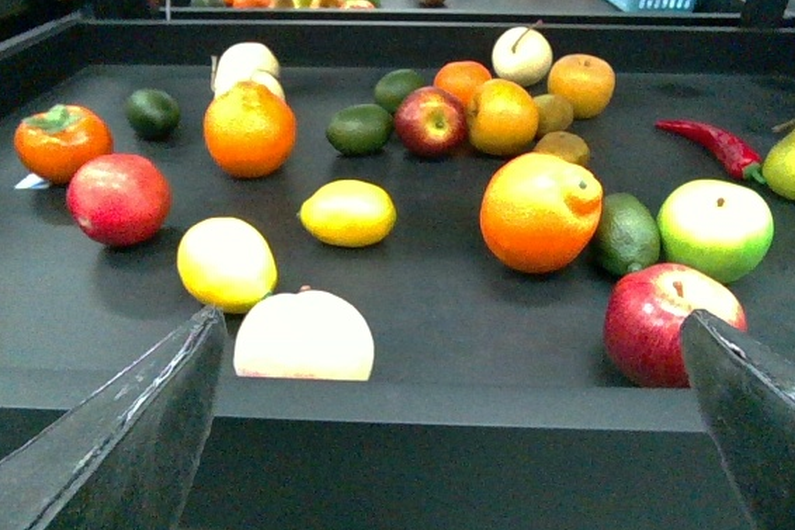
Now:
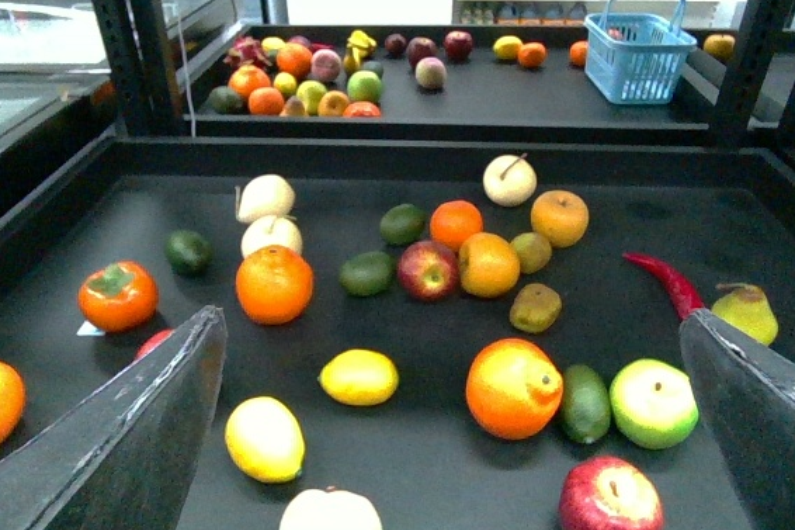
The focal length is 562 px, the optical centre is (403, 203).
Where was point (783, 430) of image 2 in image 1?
on the gripper
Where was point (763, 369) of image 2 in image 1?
on the gripper
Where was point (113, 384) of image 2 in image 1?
on the gripper
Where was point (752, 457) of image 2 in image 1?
on the gripper
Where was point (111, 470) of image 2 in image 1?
on the gripper
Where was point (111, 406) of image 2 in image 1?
on the gripper
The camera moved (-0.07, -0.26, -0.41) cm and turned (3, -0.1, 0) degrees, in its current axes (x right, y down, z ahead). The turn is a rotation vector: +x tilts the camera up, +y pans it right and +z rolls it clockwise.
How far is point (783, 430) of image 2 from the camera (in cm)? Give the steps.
Match in image 1: it moves with the camera, so can't triangulate
Depth by eye ≈ 7.6 cm
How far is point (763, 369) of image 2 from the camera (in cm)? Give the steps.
Match in image 1: it moves with the camera, so can't triangulate
Depth by eye ≈ 8.2 cm
